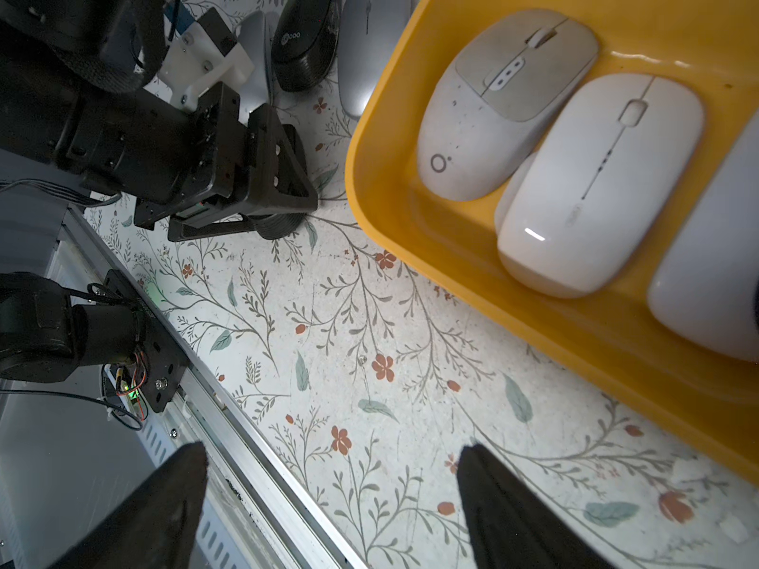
Quick one: fingertip distance to the black mice near (303, 52)? -> 284 millimeters
How far must the end effector travel sideways and vertically to aim directly at the silver mouse near (372, 24)? -> Right 25 millimeters, up 140 millimeters
fingertips to the silver mouse near (372, 24), forward component along the gripper's axis only? -> 231 millimeters
